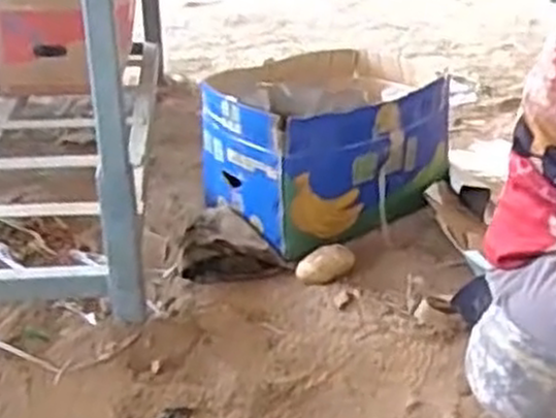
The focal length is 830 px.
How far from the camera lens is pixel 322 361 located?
1.290 meters

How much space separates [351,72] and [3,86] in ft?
2.592

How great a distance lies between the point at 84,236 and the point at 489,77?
1462 mm

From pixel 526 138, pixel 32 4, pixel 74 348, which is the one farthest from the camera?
pixel 32 4

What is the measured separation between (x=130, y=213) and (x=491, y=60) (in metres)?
1.799

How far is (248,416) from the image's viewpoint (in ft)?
3.852

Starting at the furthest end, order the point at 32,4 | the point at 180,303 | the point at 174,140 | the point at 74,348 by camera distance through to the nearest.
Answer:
the point at 174,140 → the point at 32,4 → the point at 180,303 → the point at 74,348

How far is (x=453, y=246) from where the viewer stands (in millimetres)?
1543

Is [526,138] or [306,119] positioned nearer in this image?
[526,138]

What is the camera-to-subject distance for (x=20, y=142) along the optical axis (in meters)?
1.995

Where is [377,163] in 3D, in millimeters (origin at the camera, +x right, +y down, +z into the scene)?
(182, -84, 1518)

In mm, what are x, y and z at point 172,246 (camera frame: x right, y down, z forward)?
(-208, 74, 1637)

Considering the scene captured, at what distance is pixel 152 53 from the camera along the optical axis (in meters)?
2.295

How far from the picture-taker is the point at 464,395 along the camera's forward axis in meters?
1.237

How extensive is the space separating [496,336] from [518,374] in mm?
56

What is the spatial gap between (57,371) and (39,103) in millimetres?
1179

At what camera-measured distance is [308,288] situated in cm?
146.5

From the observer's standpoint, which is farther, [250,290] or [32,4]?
[32,4]

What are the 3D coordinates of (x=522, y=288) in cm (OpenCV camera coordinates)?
(28.7, 9.3, 96.9)

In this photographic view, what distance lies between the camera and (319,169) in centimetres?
146.5

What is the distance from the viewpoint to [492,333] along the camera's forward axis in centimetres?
112.9

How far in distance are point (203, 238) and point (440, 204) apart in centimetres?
47.4

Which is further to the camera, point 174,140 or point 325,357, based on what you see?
point 174,140
